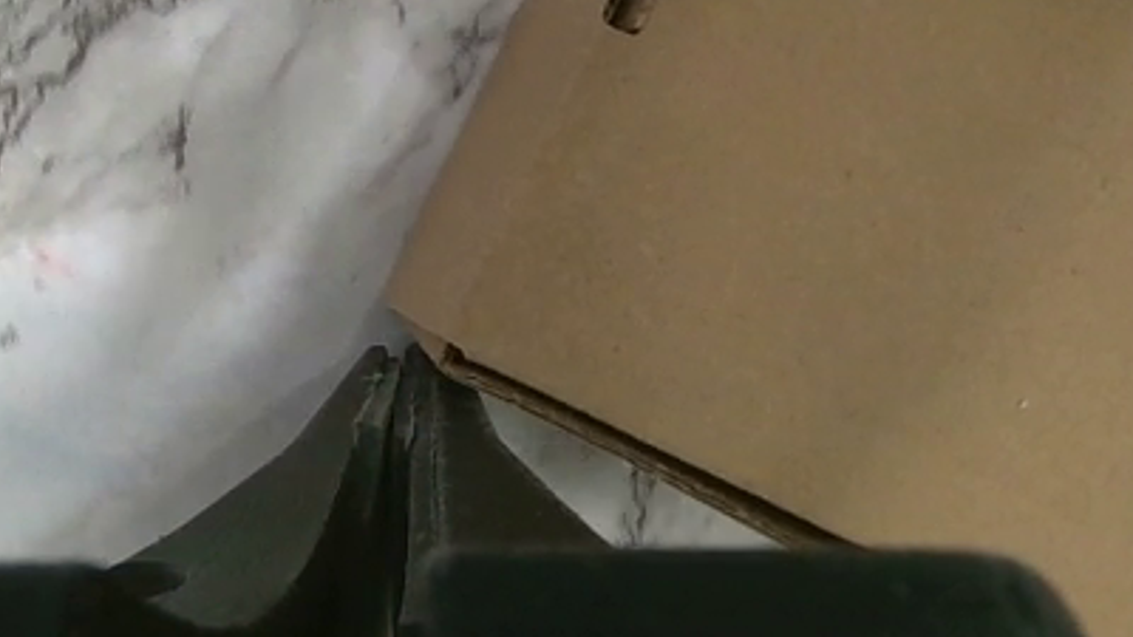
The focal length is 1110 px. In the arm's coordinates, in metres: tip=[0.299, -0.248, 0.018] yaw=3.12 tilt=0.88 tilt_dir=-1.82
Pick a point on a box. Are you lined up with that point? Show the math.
Box: pixel (896, 188)
Where the gripper would land if lowered straight down: (403, 366)
Error right in the image ≈ 0.053 m
Error up in the image ≈ 0.024 m
Image right, in the arm's axes = (cos(yaw), sin(yaw)) = (cos(3.12), sin(3.12)) = (-1.000, 0.022)
Image up, in the arm's axes = (-sin(yaw), cos(yaw)) = (-0.022, -1.000)
Move = error right × image right + error up × image up = 0.053 × (-1.000, 0.022) + 0.024 × (-0.022, -1.000) = (-0.054, -0.023) m
Target = tip + move = (0.299, -0.248) + (-0.054, -0.023) = (0.245, -0.271) m
Length of the move = √((-0.054)² + (-0.023)²) = 0.059 m
Lined up (within 0.02 m)? 0.059 ≥ 0.02, so no
